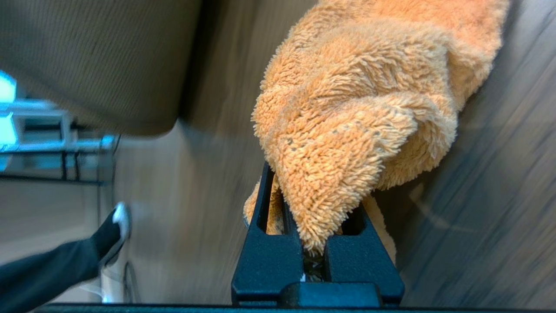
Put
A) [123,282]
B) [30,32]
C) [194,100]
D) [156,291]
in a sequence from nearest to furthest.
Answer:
[30,32] → [194,100] → [156,291] → [123,282]

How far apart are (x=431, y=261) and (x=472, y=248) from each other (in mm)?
20

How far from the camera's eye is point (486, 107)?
112mm

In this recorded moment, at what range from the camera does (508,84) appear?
0.106 m

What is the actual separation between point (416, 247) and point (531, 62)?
0.088m

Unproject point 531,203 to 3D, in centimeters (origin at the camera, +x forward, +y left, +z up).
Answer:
(10.2, -9.2, -1.6)

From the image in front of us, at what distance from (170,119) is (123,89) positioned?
3.00 inches

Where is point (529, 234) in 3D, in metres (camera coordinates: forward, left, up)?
(0.103, -0.092, -0.028)

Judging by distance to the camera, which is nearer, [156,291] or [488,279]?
[488,279]

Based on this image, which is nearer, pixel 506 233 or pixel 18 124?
pixel 506 233

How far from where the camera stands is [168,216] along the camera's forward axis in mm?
475

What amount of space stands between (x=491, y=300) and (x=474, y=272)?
0.011 m

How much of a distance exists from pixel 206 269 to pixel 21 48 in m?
0.285

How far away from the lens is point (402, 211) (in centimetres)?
14.1

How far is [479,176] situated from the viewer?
0.114m

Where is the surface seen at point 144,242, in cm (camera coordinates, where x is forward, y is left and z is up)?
(65.4, 30.8, -19.6)

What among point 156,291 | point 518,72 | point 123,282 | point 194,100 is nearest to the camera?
point 518,72

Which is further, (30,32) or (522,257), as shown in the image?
(30,32)

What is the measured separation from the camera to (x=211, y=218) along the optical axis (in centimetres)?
32.3

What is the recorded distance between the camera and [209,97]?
1.039 ft

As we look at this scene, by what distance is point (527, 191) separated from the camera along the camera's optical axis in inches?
4.04

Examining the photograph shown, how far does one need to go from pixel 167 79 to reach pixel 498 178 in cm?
30.5

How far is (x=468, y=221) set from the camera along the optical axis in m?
0.118
